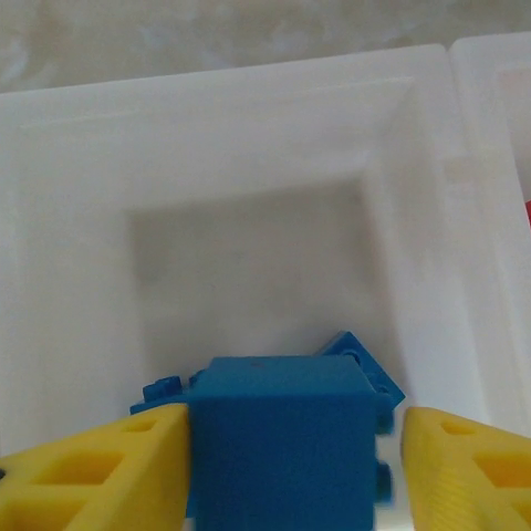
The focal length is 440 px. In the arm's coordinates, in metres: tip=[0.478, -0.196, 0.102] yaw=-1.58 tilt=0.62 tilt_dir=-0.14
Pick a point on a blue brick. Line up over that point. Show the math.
Blue brick: at (280, 443)
Spot straight below the gripper: (298, 427)
Offset right in the picture ≈ -0.004 m
Offset up in the picture ≈ -0.001 m
Picture right, in the arm's axes = (cos(yaw), sin(yaw)) = (cos(-1.58), sin(-1.58)) = (-0.009, -1.000)
Picture up, in the arm's axes = (-sin(yaw), cos(yaw)) = (1.000, -0.009)
Move = offset right × picture right + offset up × picture up = -0.004 × (-0.009, -1.000) + (-0.001) × (1.000, -0.009) = (-0.001, 0.004) m
Target = tip + move = (0.478, -0.196) + (-0.001, 0.004) = (0.477, -0.192) m
Length of the move = √((-0.001)² + 0.004²) = 0.004 m
Lined up to begin with (within 0.02 m)? 0.004 < 0.02, so yes
